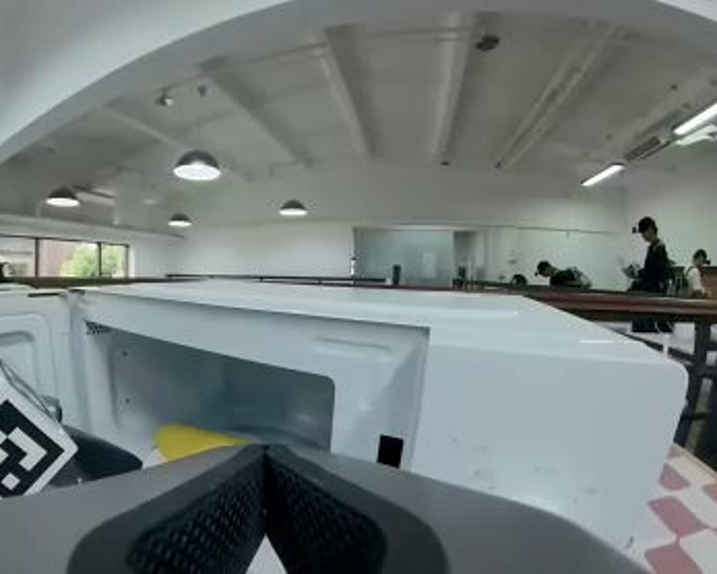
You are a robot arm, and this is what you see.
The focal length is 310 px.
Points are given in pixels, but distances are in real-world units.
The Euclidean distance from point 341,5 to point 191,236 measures 4.37 meters.
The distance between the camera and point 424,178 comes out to 5.18 meters.
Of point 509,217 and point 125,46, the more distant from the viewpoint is point 509,217.
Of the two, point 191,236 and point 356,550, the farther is point 191,236.
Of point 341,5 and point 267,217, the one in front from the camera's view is point 341,5.
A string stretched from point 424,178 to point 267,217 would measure 2.68 meters.
